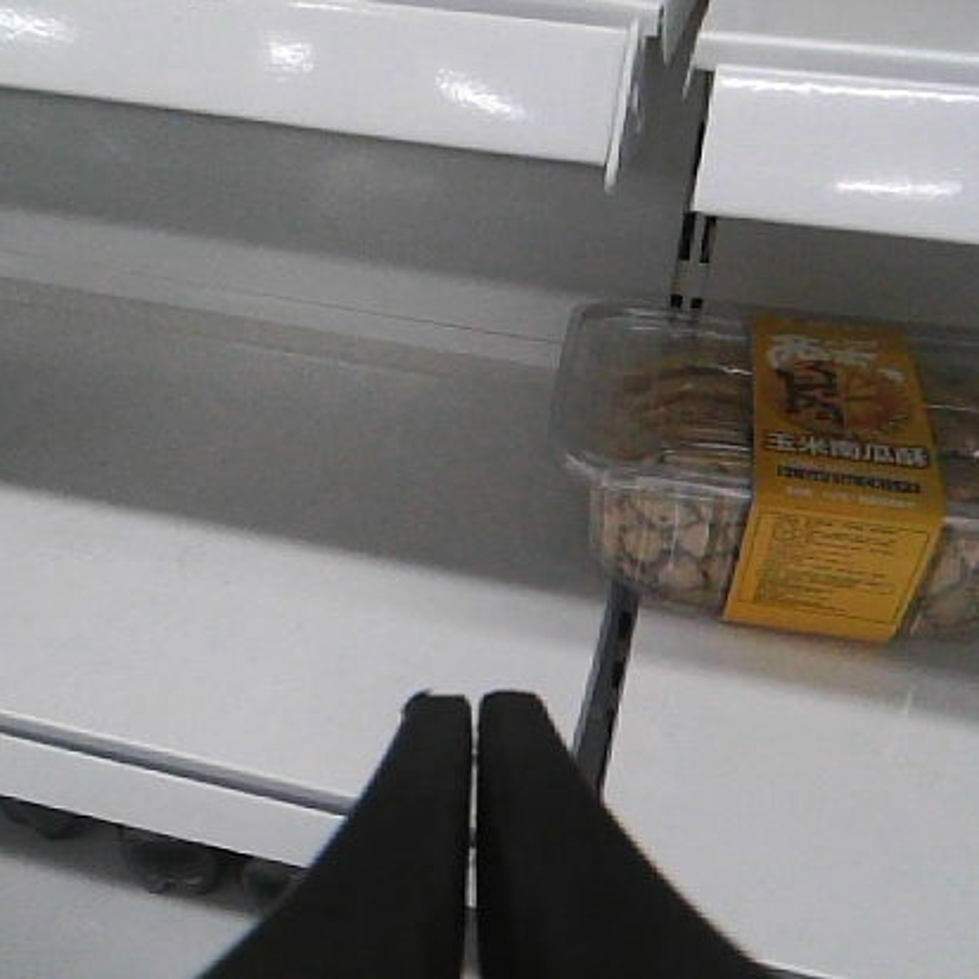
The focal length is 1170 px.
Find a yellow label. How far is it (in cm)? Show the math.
Position in the image: (847, 510)
Edge pixels: (755, 471), (942, 489)
Size in pixels = sqrt((942 - 755)**2 + (489 - 471)**2) = 188 px
Real size ~ 7.2 cm
Distance from the camera = focal length * real size / size in pixels = 1170 * 7.2 / 188 = 44.8 cm
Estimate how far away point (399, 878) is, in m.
0.081
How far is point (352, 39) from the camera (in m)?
0.268
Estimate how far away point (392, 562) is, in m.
0.566
